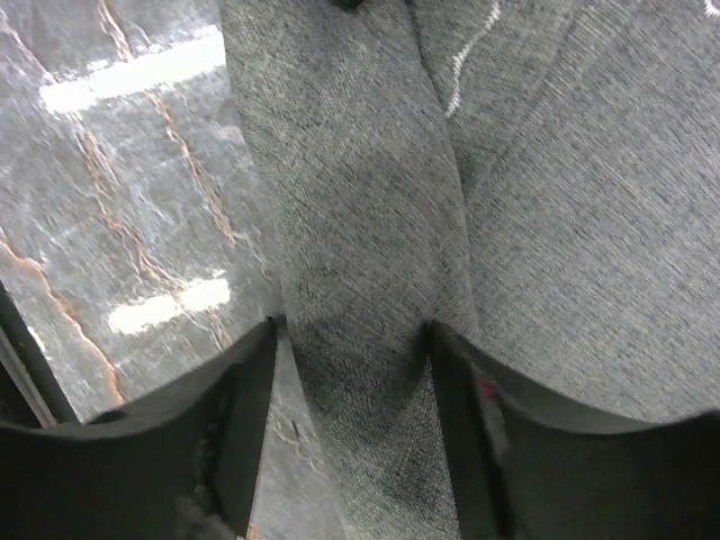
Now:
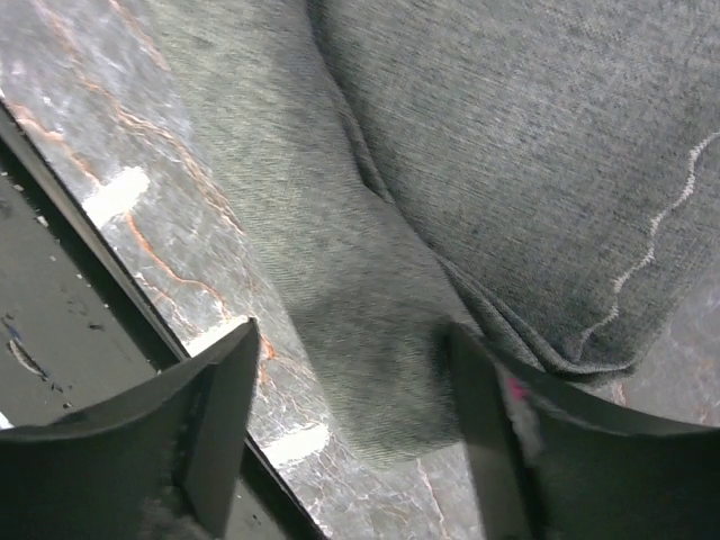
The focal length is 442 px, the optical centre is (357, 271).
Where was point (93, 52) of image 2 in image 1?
[134, 191]
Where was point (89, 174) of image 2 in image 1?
[69, 318]
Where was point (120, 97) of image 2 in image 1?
[153, 247]
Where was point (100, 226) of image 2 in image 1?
[62, 378]
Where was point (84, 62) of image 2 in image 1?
[116, 197]
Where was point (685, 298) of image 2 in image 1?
hidden
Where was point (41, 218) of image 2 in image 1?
out of view
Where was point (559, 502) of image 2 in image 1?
on the gripper
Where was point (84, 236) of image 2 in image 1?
[27, 384]
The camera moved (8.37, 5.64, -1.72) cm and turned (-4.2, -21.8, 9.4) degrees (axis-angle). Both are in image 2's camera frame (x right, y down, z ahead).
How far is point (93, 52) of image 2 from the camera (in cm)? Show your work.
In image 1: (134, 191)
Lens distortion: small
Without the rotation = (134, 191) rotated by (4.2, 21.8, -9.4) degrees = (305, 189)
Disparity in x = 305 - 93 = 212 px
Pixels from centre = 305 - 357 = -52 px
Depth = (focal length * move right - pixels from centre * move ahead) / disparity = (442 * 8.37 - (-52) * (-1.72)) / 212 = (3699.54 - 89.44) / 212 = 3610.1 / 212 = 17.0 cm
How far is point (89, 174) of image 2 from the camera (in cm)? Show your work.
In image 1: (69, 318)
Lens distortion: small
Without the rotation = (69, 318) rotated by (4.2, 21.8, -9.4) degrees = (276, 308)
Disparity in x = 276 - 89 = 187 px
Pixels from centre = 276 - 357 = -81 px
Depth = (focal length * move right - pixels from centre * move ahead) / disparity = (442 * 8.37 - (-81) * (-1.72)) / 187 = (3699.54 - 139.32) / 187 = 3560.22 / 187 = 19.0 cm
